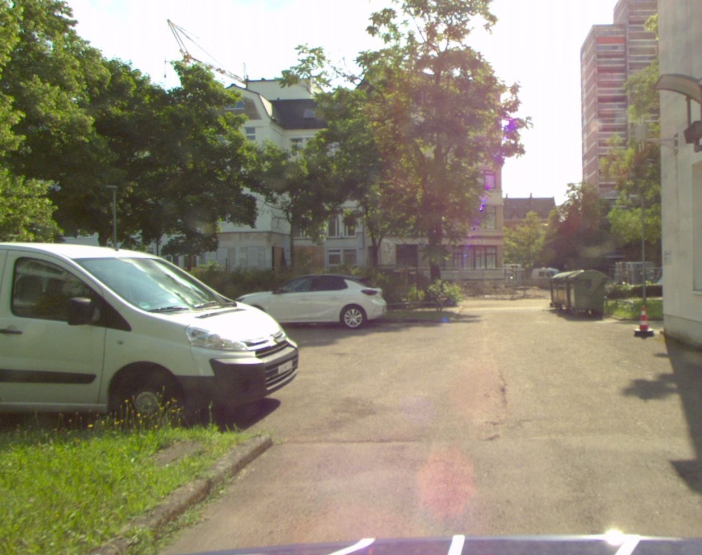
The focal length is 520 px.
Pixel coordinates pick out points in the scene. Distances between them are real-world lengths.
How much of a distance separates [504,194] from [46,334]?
4994 centimetres

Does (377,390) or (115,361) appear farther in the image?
(377,390)

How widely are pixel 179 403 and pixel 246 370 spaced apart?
0.64 metres

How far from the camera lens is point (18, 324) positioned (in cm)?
593

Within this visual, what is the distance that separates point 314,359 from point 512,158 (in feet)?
54.0

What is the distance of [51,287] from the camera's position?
5.49m

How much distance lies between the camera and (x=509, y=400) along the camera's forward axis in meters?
6.55

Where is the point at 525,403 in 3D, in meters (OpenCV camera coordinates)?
(2.28, 1.63, 6.35)

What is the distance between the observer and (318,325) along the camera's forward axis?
1353 centimetres

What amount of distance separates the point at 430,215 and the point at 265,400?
15.4 m

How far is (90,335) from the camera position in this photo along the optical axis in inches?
206

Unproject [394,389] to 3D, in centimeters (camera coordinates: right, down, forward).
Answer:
(68, 156, 721)

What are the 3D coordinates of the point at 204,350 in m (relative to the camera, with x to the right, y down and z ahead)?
(-1.31, 0.70, 5.32)

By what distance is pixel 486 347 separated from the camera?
36.4 feet

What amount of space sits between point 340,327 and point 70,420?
32.6 feet

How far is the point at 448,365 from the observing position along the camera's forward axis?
877cm

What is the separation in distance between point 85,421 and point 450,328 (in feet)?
33.0

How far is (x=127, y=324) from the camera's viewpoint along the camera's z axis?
213 inches

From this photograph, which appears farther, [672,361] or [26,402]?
[672,361]

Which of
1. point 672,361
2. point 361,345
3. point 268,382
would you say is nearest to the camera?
point 268,382

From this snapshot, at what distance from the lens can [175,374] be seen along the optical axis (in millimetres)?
5149

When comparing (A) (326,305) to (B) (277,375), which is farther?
(A) (326,305)

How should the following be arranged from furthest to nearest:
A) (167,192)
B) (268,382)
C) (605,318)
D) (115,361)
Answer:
(167,192) → (605,318) → (268,382) → (115,361)
